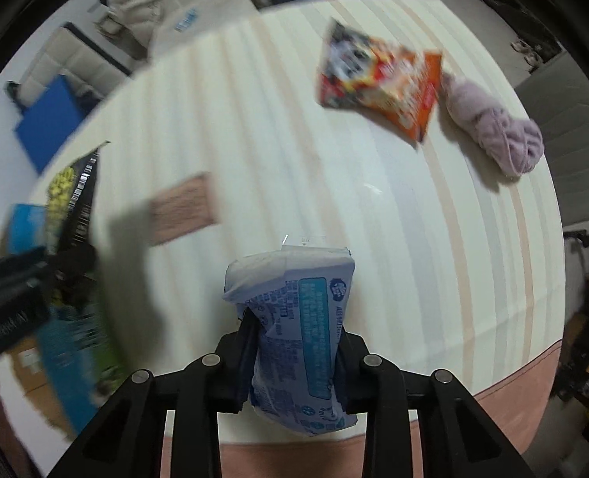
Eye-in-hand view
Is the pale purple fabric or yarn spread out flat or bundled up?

Bundled up

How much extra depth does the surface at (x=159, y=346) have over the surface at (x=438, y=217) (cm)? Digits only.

3.8

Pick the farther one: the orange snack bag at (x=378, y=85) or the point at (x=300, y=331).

orange snack bag

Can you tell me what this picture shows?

A black gripper is at a blue-and-white packet on a striped tabletop, with a colourful orange-and-red packet, a bundle of pale purple fabric or yarn and a box-like blue and green item nearby.

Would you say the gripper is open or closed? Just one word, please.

Open

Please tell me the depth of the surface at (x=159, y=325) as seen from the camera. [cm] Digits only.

21.4

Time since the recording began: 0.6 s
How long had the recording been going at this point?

It had been going for 0.6 seconds.

